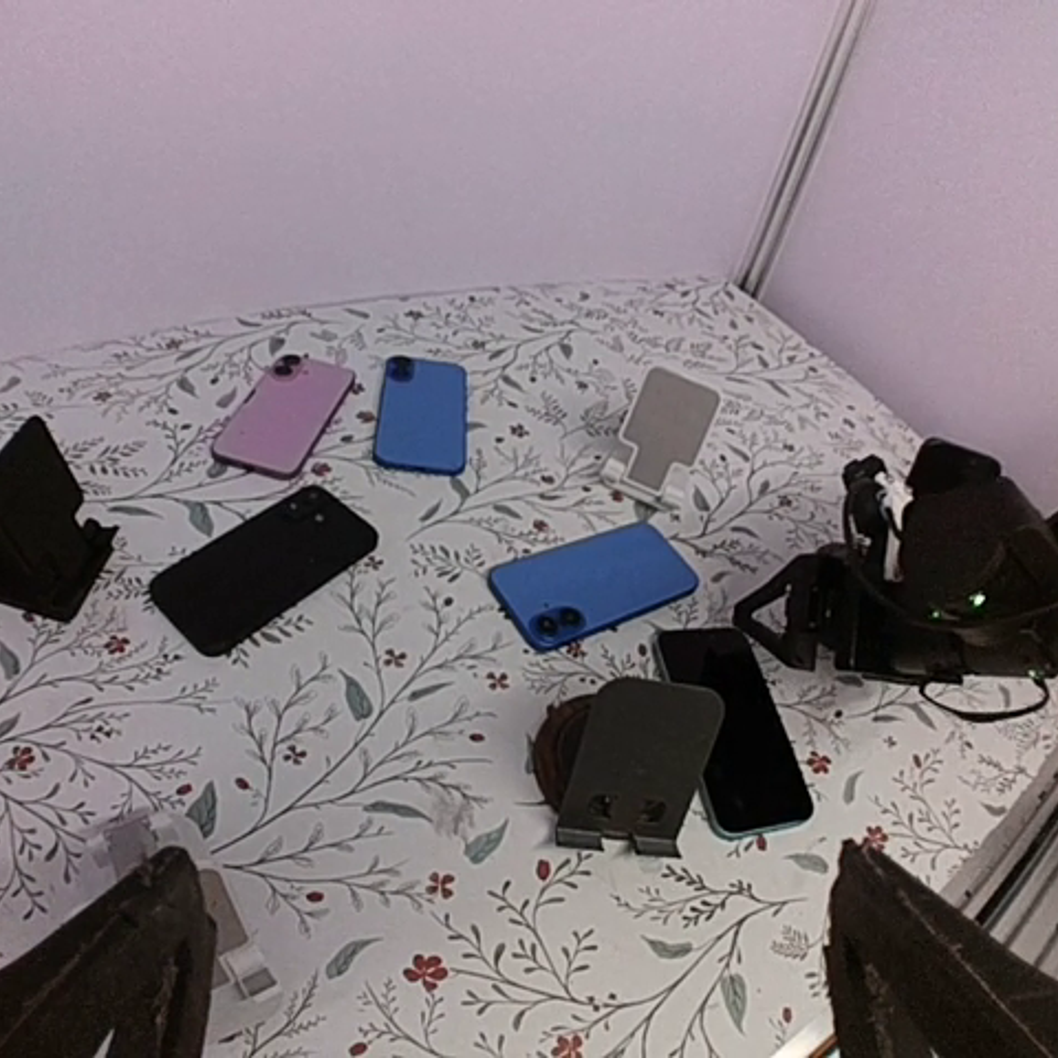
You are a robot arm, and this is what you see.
| the white stand at (666,424)_width | 6.0 centimeters |
| the pink phone at (270,435) or the black phone at (754,783) nearer camera | the black phone |
| greater camera distance (the phone stand at (16,549), the white stand at (666,424)) | the white stand |
| object length the white stand at (666,424) | 10.4 centimeters |
| Euclidean the pink phone at (270,435)–the phone stand at (16,549) | 22.4 centimeters |
